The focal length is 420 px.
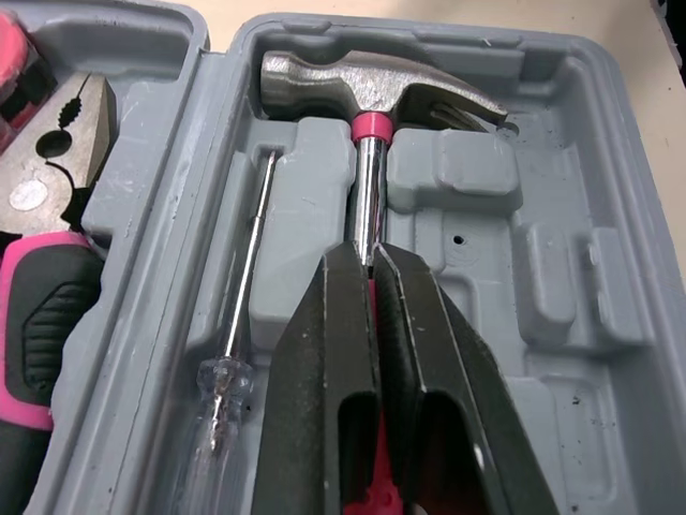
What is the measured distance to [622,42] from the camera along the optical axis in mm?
171

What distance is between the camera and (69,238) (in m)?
0.101

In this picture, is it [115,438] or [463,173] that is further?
[463,173]

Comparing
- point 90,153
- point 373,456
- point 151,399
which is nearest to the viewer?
point 373,456

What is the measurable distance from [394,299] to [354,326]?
0.013 metres

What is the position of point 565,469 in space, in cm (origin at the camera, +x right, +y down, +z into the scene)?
(5.0, 4.8, 9.2)

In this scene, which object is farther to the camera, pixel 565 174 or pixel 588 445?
pixel 565 174

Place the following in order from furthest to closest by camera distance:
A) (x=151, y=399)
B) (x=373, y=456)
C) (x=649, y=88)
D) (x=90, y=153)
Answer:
(x=649, y=88) → (x=90, y=153) → (x=151, y=399) → (x=373, y=456)

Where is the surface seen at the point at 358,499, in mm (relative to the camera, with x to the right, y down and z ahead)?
(3, 37, 63)

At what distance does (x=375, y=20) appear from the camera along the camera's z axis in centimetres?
12.8

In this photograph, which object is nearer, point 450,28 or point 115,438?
point 115,438

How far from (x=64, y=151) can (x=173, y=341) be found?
0.065 m

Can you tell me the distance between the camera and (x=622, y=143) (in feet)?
0.374

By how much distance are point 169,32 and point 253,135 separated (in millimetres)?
45

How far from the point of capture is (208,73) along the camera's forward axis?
12.2 cm

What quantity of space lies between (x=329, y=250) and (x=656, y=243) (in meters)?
0.081

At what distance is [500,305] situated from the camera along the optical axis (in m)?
0.109

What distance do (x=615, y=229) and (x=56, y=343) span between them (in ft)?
0.455

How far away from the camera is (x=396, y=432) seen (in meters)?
0.064

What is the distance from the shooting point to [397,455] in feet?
0.213

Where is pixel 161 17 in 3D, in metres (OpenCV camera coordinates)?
(-0.057, -0.076, 0.132)

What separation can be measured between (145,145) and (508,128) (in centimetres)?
11.4

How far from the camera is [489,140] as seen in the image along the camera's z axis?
11.8 centimetres
